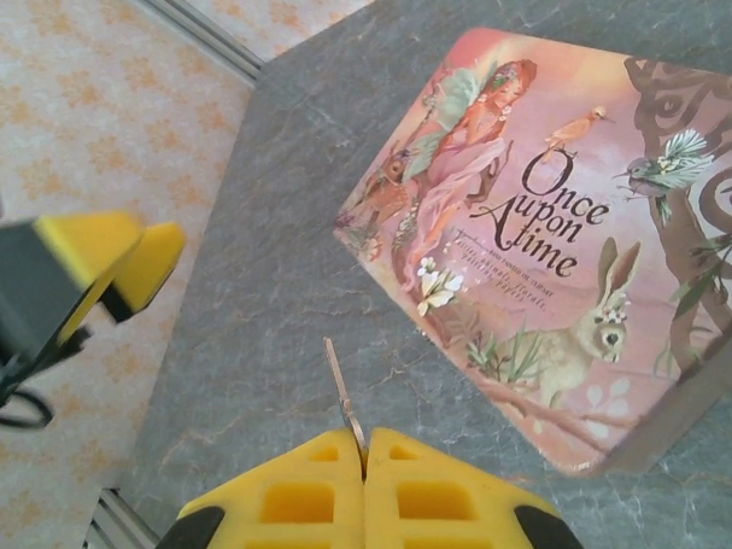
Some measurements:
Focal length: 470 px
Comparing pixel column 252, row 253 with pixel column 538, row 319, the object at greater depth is pixel column 252, row 253.
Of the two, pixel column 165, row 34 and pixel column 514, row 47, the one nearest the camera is pixel column 514, row 47.
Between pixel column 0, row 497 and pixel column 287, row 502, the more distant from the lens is pixel column 0, row 497.
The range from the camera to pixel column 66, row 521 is 65.3 centimetres.
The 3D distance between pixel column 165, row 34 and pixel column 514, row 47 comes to 66.3 centimetres.
